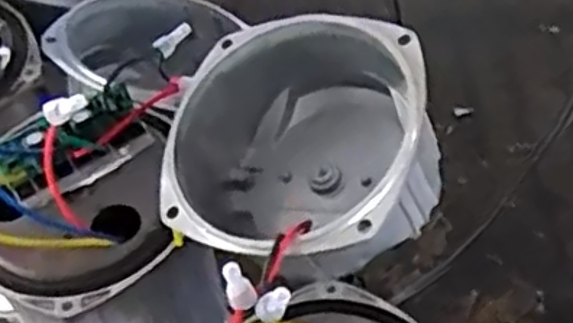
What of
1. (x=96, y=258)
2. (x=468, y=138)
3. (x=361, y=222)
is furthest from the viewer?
(x=468, y=138)

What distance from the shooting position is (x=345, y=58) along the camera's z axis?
45.7 centimetres

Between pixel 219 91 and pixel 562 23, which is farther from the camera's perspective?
pixel 562 23

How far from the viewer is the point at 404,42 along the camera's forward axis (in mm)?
411

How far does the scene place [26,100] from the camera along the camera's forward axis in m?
0.539

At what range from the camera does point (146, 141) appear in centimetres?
48.7

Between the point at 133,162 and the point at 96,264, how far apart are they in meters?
0.069

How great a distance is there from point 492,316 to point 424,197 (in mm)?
282

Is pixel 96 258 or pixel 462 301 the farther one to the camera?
pixel 462 301

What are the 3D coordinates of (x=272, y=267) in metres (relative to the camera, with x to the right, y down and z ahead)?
(-0.006, 0.046, 0.361)

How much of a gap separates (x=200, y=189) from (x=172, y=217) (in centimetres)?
4.2

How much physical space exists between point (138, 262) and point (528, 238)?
374 mm

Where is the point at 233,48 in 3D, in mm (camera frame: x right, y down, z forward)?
(-28, -61, 448)

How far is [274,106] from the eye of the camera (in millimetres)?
481

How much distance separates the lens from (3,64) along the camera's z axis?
0.544 meters

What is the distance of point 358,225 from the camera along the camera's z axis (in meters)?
0.371

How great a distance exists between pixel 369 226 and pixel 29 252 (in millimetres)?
181

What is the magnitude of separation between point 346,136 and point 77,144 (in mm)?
152

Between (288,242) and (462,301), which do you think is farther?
(462,301)

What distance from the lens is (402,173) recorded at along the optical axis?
0.373 meters

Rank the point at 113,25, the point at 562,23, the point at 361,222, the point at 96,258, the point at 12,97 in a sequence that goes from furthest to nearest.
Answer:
the point at 562,23 → the point at 113,25 → the point at 12,97 → the point at 96,258 → the point at 361,222

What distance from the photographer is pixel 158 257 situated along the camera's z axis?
442 millimetres

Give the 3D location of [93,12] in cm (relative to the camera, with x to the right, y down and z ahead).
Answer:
(-13.6, -10.5, 59.2)
